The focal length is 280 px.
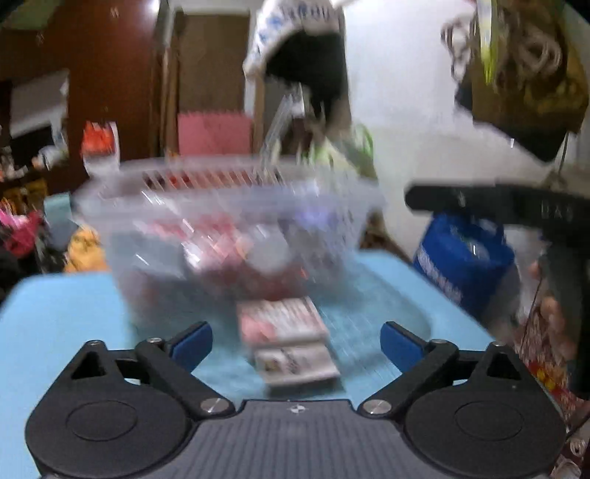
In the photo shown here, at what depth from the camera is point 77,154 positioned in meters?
1.624

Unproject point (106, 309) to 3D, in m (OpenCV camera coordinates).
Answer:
(-0.199, 0.050, 0.237)

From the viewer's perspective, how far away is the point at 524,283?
485 millimetres

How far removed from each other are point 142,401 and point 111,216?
13.5 centimetres

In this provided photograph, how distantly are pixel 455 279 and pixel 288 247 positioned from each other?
49.2 cm

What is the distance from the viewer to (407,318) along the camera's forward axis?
28.8cm

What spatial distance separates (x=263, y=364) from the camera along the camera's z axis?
7.84 inches

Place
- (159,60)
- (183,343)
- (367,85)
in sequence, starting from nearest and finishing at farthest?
(183,343)
(367,85)
(159,60)

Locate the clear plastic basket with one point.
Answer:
(229, 206)

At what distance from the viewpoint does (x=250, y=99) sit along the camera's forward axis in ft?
7.949

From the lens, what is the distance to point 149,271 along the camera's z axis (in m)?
0.185

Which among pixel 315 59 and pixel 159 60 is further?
pixel 159 60

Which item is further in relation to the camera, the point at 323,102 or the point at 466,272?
the point at 323,102

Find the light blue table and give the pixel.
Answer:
(55,317)

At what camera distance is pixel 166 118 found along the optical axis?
205.5 centimetres

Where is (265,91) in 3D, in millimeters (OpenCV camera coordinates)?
(-288, -1706, 2347)

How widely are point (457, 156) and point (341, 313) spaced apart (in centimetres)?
65.5

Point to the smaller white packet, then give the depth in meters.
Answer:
(299, 365), 0.202 meters

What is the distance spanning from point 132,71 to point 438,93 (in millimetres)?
2171

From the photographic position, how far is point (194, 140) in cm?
232.1
